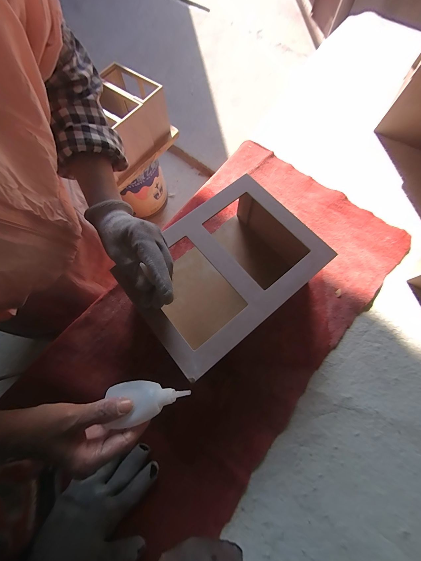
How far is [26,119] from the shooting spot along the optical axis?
0.643 ft

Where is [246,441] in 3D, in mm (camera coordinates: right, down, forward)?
(56, 250, 366)

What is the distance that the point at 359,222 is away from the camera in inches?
19.29

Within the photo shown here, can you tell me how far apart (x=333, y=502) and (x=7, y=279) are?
1.688 ft

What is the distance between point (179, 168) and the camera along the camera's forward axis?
1500 millimetres

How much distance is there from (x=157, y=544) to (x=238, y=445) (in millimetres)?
157

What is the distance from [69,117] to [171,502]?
1.756ft

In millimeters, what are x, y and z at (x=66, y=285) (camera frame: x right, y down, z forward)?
(-301, 10, 474)

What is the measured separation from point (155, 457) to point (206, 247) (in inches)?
12.82

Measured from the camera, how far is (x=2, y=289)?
0.228m

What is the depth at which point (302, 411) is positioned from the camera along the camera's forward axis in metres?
0.383

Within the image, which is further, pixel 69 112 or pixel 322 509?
pixel 322 509

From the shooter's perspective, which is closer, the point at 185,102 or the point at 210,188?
the point at 210,188

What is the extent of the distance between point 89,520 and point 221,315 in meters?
0.336

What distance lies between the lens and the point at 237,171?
53.4 cm

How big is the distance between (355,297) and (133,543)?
1.662ft

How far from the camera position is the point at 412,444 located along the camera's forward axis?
370mm

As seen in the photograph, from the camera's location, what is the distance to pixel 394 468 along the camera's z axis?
14.15 inches

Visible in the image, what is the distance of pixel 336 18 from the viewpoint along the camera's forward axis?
1.366 metres

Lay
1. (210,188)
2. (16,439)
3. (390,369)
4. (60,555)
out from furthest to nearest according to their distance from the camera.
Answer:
1. (210,188)
2. (390,369)
3. (60,555)
4. (16,439)

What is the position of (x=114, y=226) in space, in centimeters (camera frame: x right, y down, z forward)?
(-12.1, -6.8, 28.4)

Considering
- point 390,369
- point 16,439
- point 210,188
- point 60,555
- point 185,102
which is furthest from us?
point 185,102

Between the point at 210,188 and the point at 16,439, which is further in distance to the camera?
the point at 210,188
